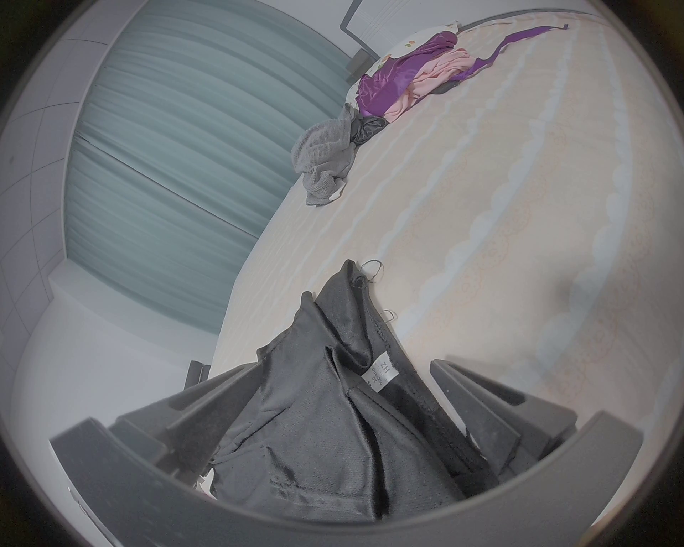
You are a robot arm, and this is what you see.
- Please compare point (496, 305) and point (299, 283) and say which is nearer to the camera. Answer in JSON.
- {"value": "point (496, 305)"}
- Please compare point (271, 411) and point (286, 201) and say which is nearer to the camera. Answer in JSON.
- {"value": "point (271, 411)"}
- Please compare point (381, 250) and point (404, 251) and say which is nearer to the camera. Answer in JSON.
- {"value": "point (404, 251)"}
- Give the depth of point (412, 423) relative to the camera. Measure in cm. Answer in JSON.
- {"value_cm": 8.1}
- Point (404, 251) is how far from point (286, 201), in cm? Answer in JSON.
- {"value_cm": 94.8}
